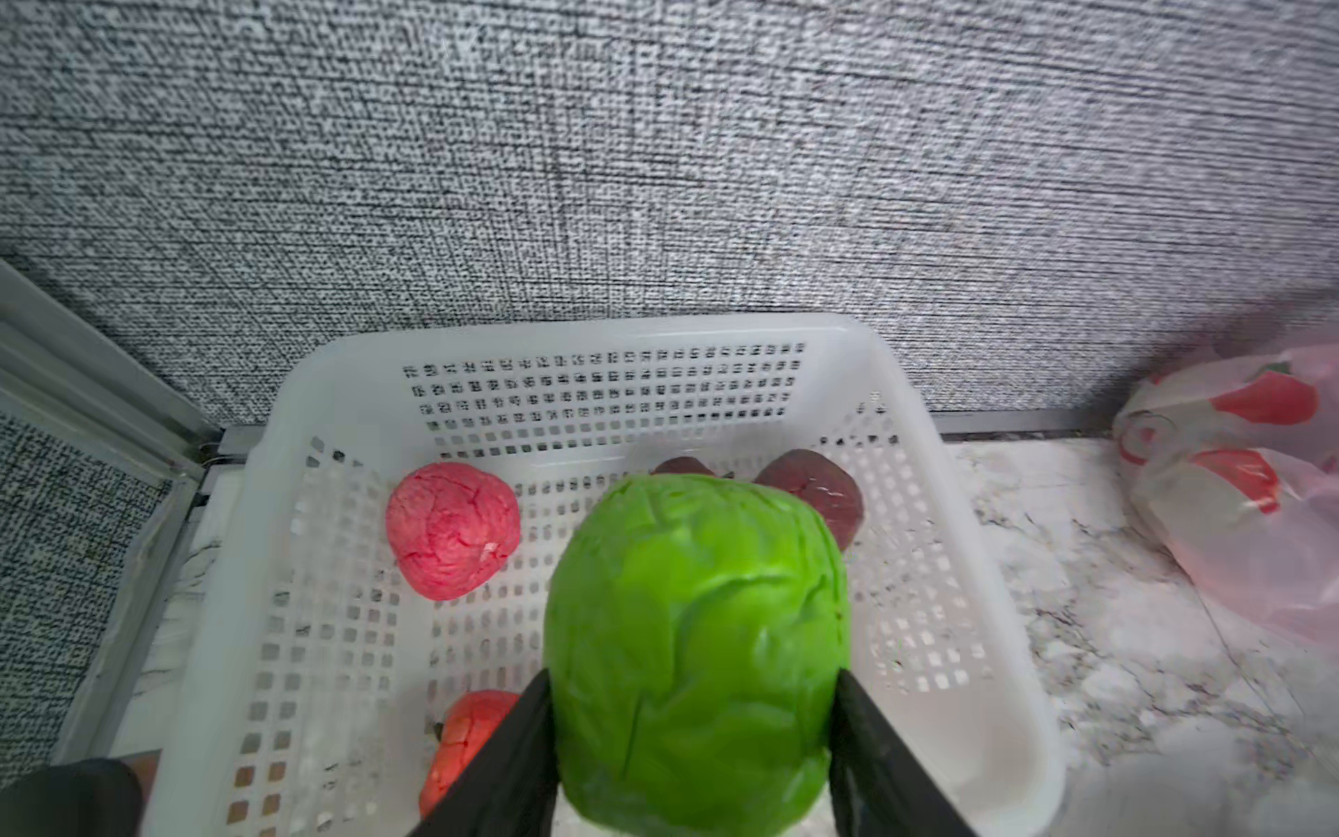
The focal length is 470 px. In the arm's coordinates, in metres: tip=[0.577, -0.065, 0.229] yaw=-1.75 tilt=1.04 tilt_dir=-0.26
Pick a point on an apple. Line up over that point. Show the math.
Apple: pixel (695, 653)
Going straight down, the gripper lands at: (685, 690)
Offset right in the picture ≈ -0.003 m
Offset up in the picture ≈ 0.004 m
Picture right, in the arm's axes = (cos(yaw), sin(yaw)) = (cos(-1.75), sin(-1.75)) = (-0.178, -0.984)
Picture up, in the arm's axes = (-sin(yaw), cos(yaw)) = (0.984, -0.178)
Move = offset right * picture right + offset up * picture up = -0.003 * (-0.178, -0.984) + 0.004 * (0.984, -0.178) = (0.004, 0.002) m
Goal = tip + move = (0.577, -0.065) + (0.004, 0.002) = (0.581, -0.063) m
Distance to move = sqrt(0.004^2 + 0.002^2) = 0.004 m
Lined up before moving (within 0.02 m)? 0.004 < 0.02, so yes
